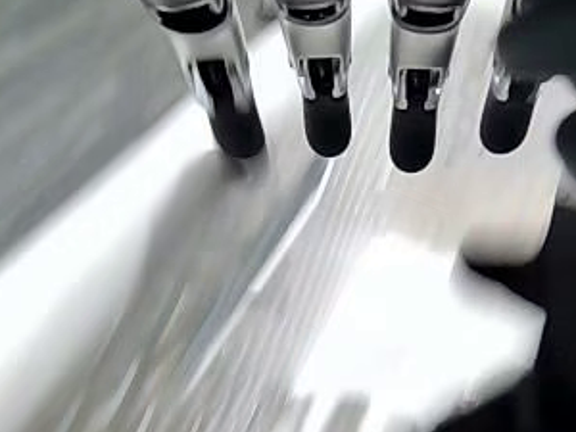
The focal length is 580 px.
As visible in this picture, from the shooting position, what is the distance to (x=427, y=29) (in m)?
0.147

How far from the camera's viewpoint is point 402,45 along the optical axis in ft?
0.515

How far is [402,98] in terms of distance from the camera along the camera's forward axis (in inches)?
7.25

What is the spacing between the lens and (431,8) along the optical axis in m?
0.134

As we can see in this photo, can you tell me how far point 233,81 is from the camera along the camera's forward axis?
0.521ft
